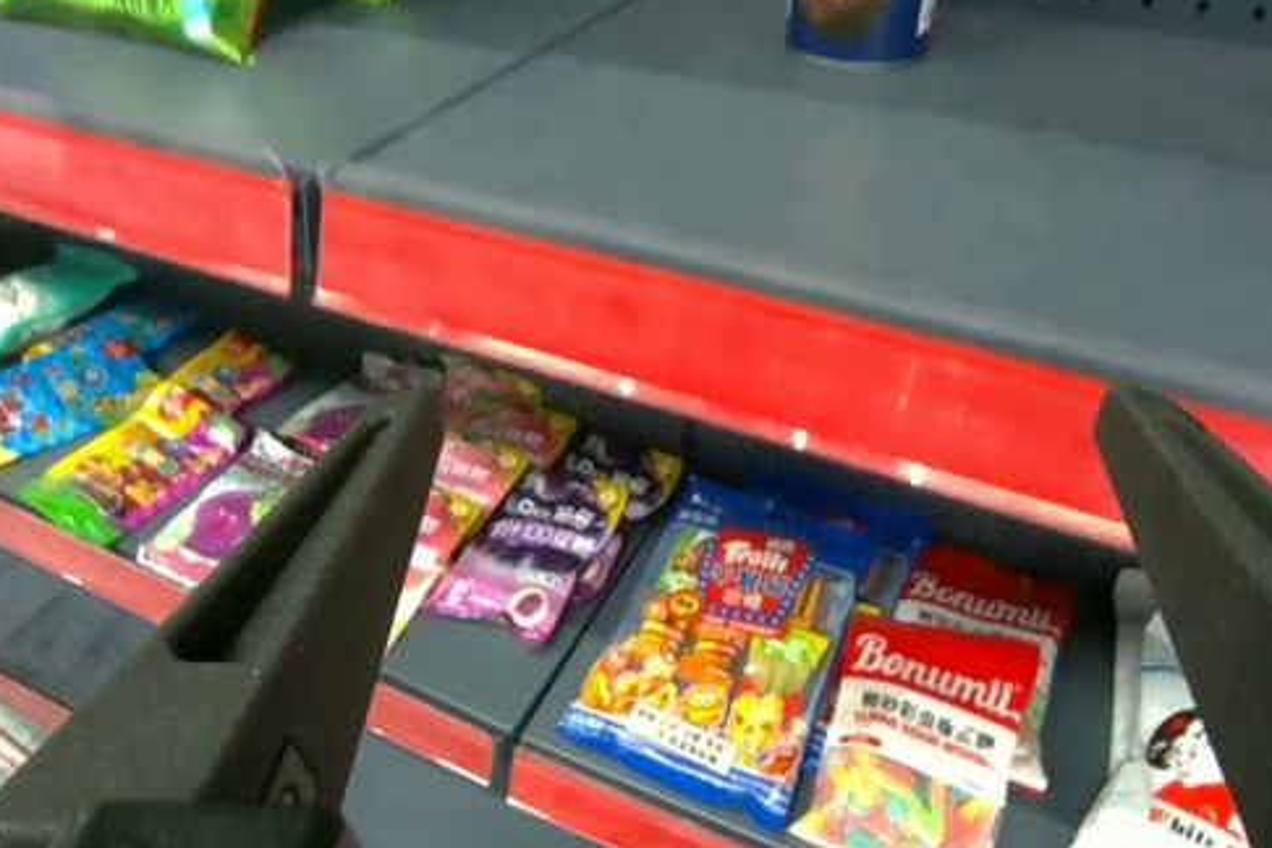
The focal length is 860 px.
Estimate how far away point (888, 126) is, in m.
0.331
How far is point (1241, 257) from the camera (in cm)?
25.8
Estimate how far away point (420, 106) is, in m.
0.342
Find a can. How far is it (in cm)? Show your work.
Position in the image: (854, 35)
Endpoints: (789, 19), (933, 19)
Span in pixels = 933 - 789 = 144 px
Physical span ≈ 6.2 cm
Depth = focal length * physical span / span in pixels = 860 * 6.2 / 144 = 37.0 cm
